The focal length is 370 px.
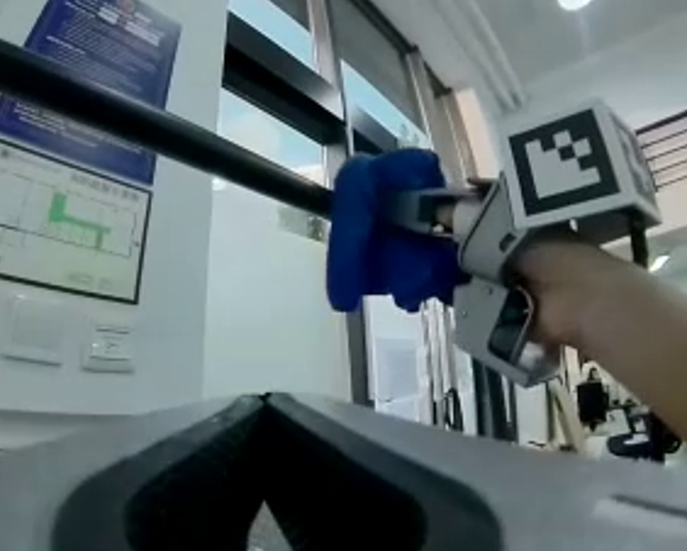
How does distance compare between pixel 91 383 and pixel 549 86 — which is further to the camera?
pixel 549 86

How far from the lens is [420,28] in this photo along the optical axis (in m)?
3.364

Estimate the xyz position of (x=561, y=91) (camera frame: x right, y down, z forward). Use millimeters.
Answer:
(3252, -2504, 4699)

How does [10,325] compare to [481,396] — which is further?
[481,396]

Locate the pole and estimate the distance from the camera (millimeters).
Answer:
(49, 88), 121 millimeters

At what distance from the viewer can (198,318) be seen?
638 millimetres

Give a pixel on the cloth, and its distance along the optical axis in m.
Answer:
(381, 230), 0.297 m

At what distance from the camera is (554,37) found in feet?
14.014

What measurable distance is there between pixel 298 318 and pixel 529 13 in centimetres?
502.2

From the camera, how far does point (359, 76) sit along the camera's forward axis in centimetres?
251.0

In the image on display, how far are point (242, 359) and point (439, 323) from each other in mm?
1494

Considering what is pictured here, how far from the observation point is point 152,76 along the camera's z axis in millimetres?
612

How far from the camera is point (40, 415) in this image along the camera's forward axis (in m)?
0.406

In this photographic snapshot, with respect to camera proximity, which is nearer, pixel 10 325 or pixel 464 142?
pixel 10 325

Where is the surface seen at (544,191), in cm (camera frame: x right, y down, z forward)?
(10.9, -4.2, 18.9)

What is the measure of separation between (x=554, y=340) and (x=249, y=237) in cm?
114.3

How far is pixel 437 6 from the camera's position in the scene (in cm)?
330.6

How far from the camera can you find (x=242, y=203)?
1258 mm

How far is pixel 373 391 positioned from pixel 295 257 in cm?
69.9
